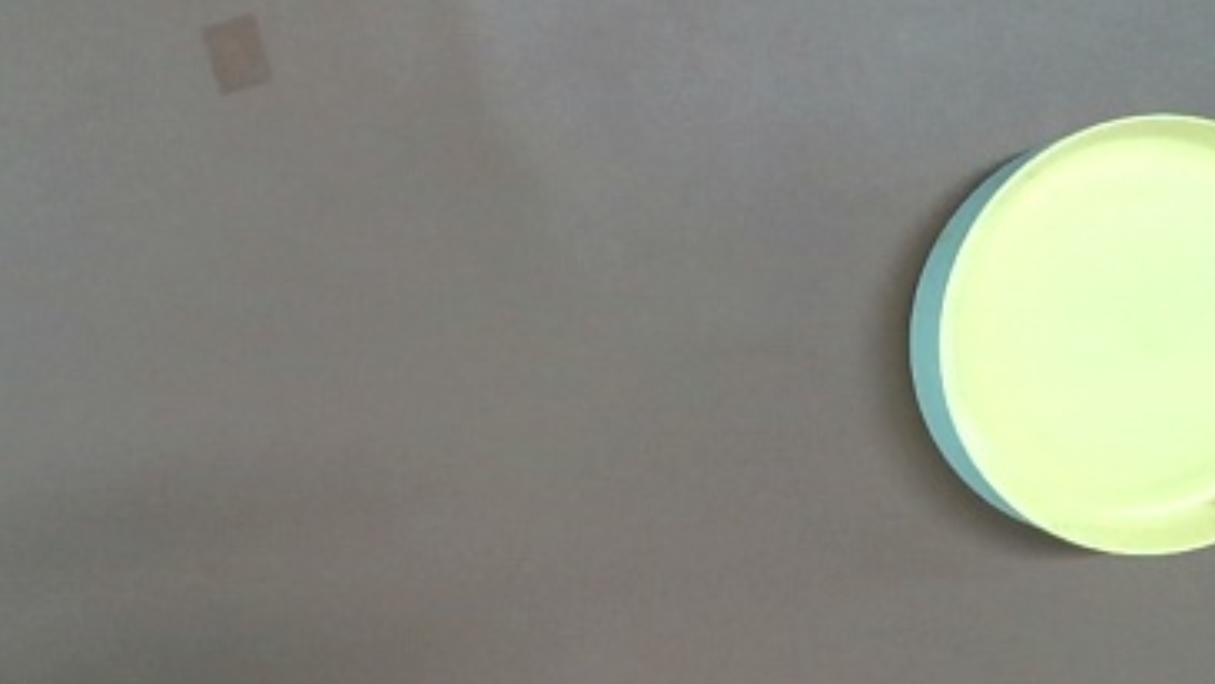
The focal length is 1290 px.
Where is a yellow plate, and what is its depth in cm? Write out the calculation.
Position in the image: (1140, 307)
Endpoints: (1141, 117), (1141, 552)
Apparent size = 552 - 117 = 435 px
True size ≈ 18.9 cm
Distance = focal length × true size / apparent size = 1290 × 18.9 / 435 = 56.0 cm
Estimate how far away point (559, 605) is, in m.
0.573
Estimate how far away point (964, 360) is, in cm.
55.8
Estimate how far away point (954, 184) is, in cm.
56.4
